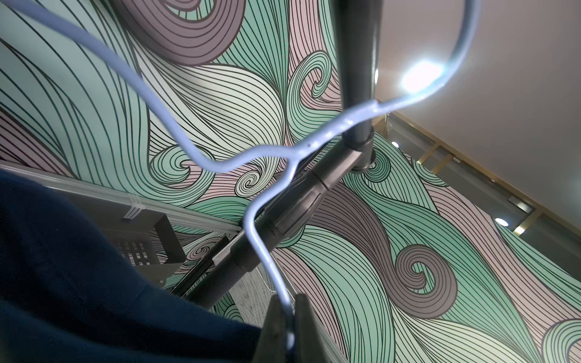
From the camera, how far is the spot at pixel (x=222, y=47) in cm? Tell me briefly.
Approximately 32.5cm.
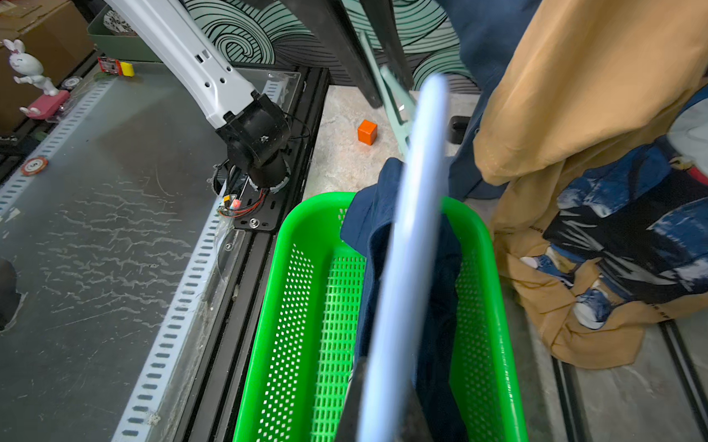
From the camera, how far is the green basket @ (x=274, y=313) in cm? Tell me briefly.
Approximately 31.7cm.
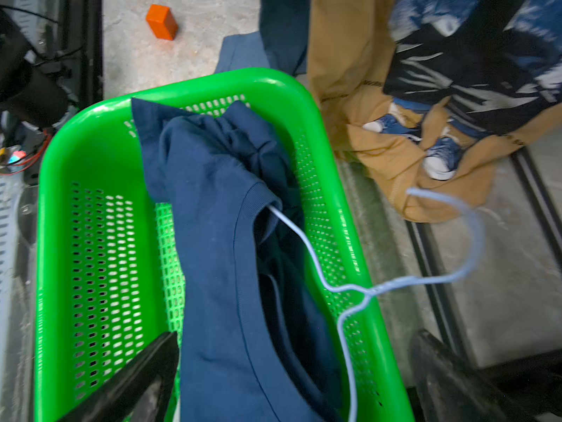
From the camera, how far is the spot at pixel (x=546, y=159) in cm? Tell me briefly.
Approximately 31.2cm.
